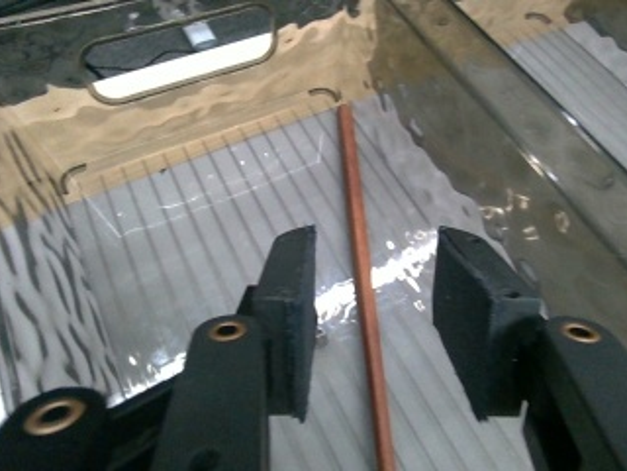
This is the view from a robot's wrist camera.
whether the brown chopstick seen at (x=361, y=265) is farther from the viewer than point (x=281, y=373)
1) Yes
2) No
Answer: 1) Yes
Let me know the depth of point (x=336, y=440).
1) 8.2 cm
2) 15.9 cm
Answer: 2) 15.9 cm
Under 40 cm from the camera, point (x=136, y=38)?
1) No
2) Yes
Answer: 2) Yes
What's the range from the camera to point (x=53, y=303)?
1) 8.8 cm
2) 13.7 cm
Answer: 2) 13.7 cm
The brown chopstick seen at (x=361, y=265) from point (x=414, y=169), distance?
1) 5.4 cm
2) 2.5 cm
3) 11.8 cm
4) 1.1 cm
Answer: 1) 5.4 cm
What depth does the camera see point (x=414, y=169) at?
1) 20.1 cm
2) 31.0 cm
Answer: 1) 20.1 cm
